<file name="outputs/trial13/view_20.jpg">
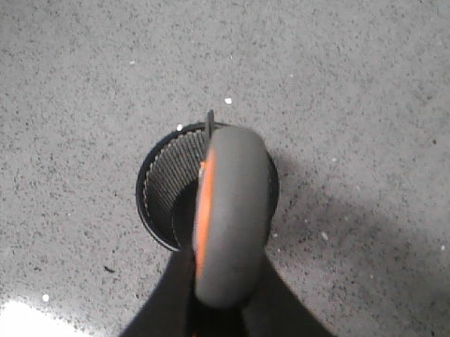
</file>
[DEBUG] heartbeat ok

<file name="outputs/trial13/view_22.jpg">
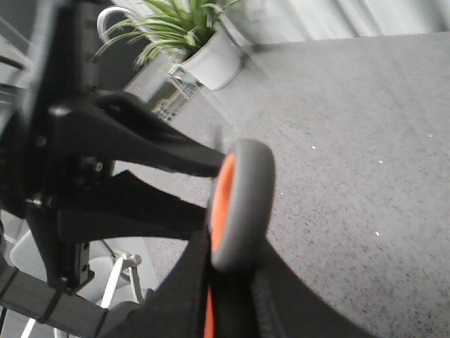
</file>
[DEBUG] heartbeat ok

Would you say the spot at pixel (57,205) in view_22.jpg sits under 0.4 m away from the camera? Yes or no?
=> Yes
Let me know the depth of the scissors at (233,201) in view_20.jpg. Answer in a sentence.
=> I'd estimate 0.079 m.
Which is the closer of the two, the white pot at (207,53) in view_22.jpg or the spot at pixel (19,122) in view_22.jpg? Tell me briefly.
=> Looks like the spot at pixel (19,122) in view_22.jpg.
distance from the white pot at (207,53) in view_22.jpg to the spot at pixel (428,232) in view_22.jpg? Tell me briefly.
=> Straight line: 0.811 m.
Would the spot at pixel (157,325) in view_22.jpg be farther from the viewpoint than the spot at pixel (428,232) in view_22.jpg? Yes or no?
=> No
